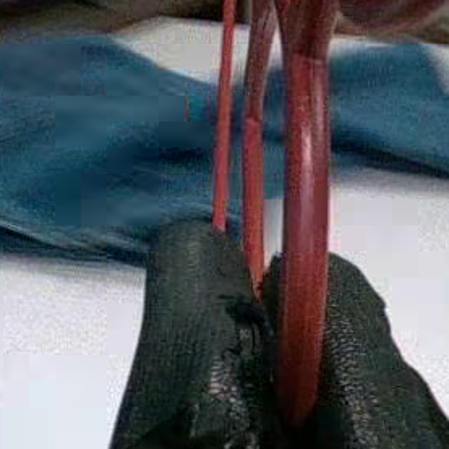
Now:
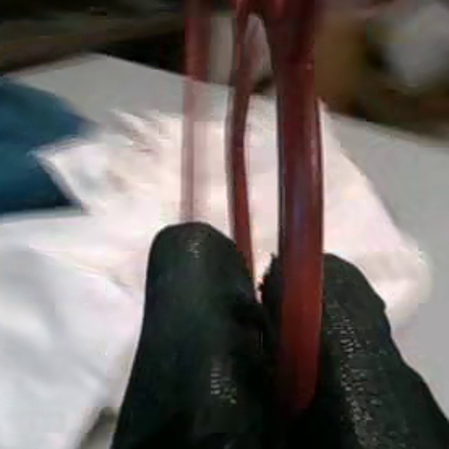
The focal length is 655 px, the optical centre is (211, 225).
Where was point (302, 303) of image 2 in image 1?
on the gripper
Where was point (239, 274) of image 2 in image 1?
on the gripper
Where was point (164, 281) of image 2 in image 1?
on the gripper
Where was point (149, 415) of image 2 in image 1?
on the gripper
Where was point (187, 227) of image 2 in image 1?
on the gripper
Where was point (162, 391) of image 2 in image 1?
on the gripper
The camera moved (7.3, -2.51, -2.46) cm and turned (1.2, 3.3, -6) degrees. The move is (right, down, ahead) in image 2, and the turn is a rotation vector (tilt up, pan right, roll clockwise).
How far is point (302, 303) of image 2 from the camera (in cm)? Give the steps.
Match in image 1: it moves with the camera, so can't triangulate
Depth ≈ 6.5 cm
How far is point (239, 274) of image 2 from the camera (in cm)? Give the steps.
Match in image 1: it moves with the camera, so can't triangulate
Depth ≈ 8.1 cm
